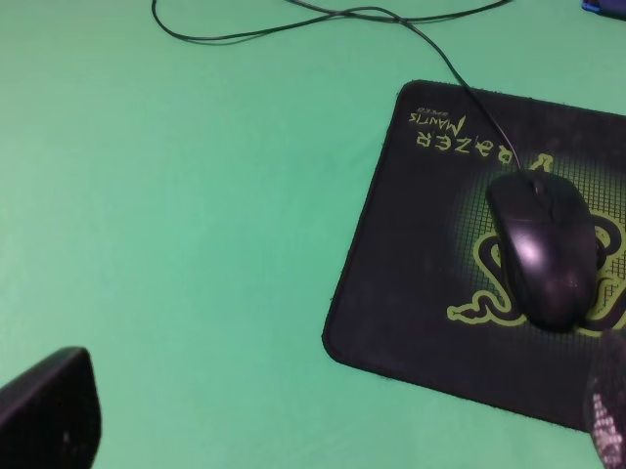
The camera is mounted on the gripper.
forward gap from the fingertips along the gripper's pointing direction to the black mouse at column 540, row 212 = 24.7 centimetres.
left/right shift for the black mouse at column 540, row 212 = Right: 13.7 centimetres.
